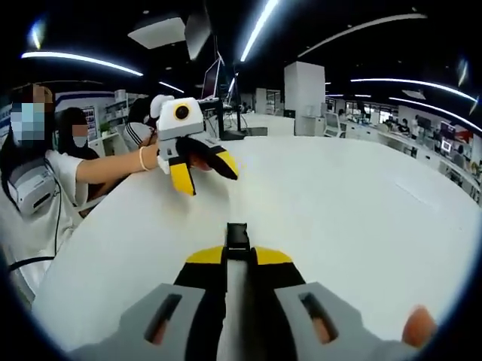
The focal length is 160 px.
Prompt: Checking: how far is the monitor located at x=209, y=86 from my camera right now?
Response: about 82.0 cm

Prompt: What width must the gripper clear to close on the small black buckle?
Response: about 2.0 cm

